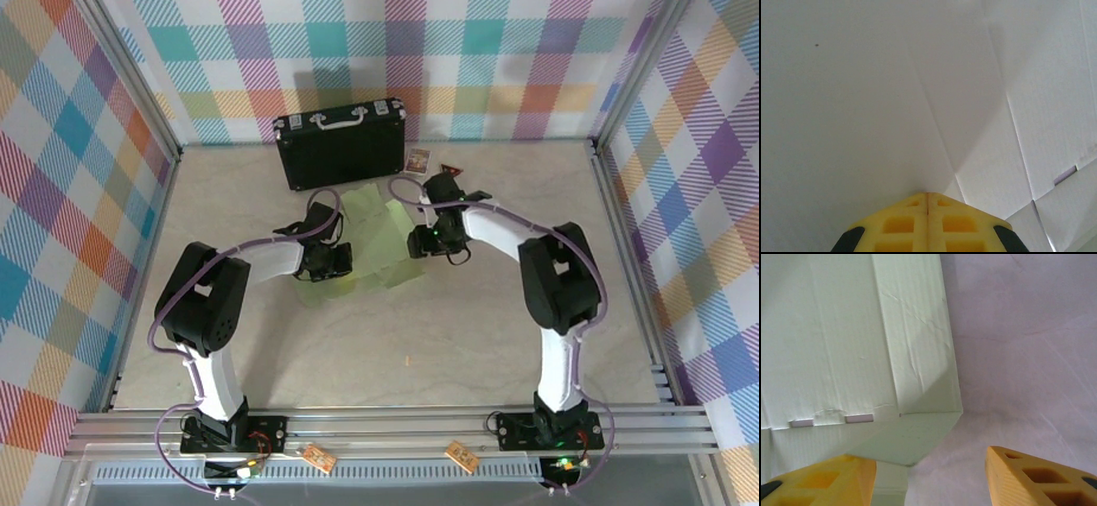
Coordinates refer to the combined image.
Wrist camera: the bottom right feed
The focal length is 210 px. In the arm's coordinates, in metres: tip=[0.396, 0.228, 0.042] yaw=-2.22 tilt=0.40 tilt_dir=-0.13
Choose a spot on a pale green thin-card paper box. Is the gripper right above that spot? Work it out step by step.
Pale green thin-card paper box: pixel (840, 343)
Where the gripper would land: (938, 436)
Error right in the picture ≈ -0.058 m
Error up in the picture ≈ 0.054 m
Picture right, in the arm's axes = (cos(yaw), sin(yaw)) = (cos(-2.22), sin(-2.22)) = (-0.605, -0.797)
Picture up, in the arm's axes = (-sin(yaw), cos(yaw)) = (0.797, -0.605)
Move = error right · picture right + error up · picture up = -0.058 · (-0.605, -0.797) + 0.054 · (0.797, -0.605) = (0.078, 0.014) m
Target = tip + move = (0.396, 0.228) + (0.078, 0.014) = (0.474, 0.242) m
Length of the move = √(0.078² + 0.014²) = 0.079 m
Lined up (within 0.02 m)? 0.079 ≥ 0.02, so no
